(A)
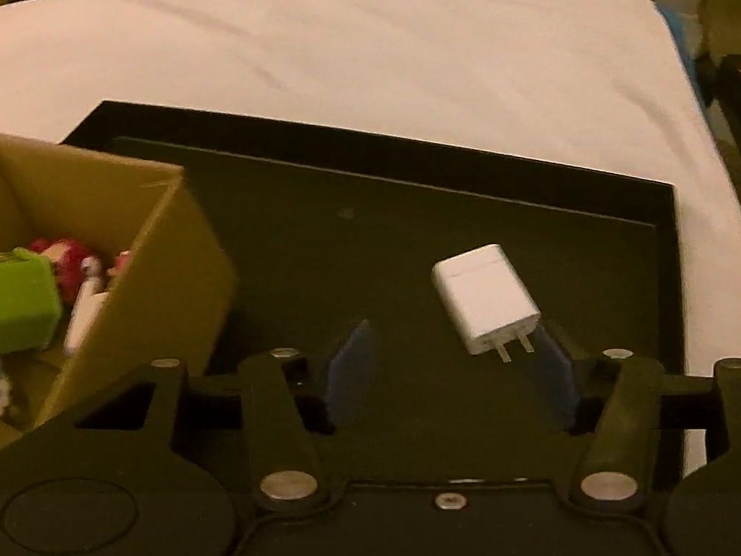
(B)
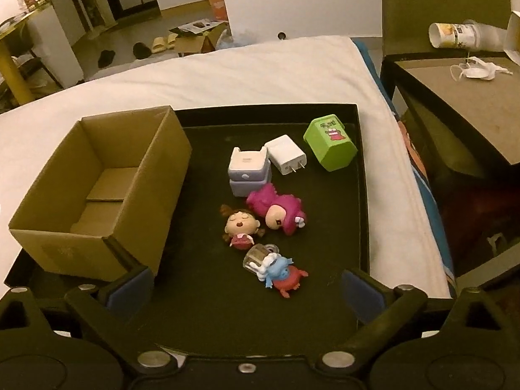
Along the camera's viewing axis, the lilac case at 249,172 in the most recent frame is 355 millimeters out.
